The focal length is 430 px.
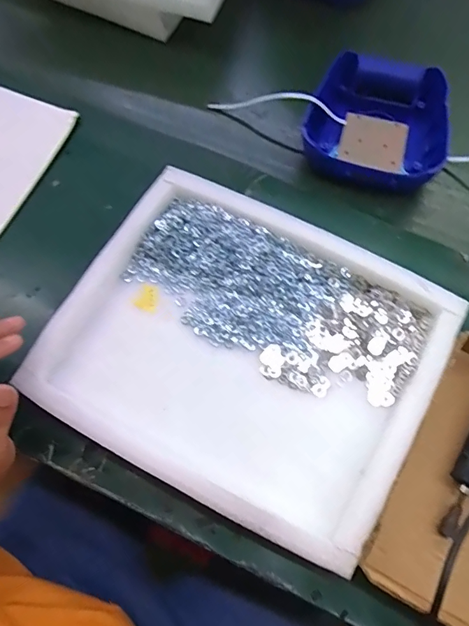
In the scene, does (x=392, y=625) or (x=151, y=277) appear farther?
(x=151, y=277)

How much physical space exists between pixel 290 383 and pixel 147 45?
550 mm

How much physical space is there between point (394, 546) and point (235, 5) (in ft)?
2.339

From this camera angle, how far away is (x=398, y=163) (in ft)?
1.716

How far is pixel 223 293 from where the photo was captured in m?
0.459

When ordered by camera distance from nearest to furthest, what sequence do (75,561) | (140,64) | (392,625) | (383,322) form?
1. (392,625)
2. (383,322)
3. (75,561)
4. (140,64)

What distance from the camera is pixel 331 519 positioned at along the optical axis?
36.5 cm

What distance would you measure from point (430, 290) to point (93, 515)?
489 mm

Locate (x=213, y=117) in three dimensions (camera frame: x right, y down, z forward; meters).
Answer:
(-0.026, -0.253, 0.598)

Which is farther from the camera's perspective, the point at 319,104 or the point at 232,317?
the point at 319,104

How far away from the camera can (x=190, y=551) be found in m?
0.539

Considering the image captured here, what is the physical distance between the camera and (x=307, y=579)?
369 mm

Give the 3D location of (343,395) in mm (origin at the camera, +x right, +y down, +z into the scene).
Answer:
(108, 82, 416)

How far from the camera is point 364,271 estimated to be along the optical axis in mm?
451

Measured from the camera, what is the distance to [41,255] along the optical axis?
51.8cm

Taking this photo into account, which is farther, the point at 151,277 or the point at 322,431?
the point at 151,277

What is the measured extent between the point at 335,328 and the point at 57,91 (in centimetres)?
50.3

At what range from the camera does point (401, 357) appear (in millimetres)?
422

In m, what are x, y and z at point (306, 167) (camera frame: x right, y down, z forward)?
(0.093, -0.181, 0.567)

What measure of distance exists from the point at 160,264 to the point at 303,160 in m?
0.240

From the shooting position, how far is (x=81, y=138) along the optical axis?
583 mm

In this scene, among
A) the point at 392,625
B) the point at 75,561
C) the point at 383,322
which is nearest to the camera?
the point at 392,625

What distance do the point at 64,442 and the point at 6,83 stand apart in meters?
0.510
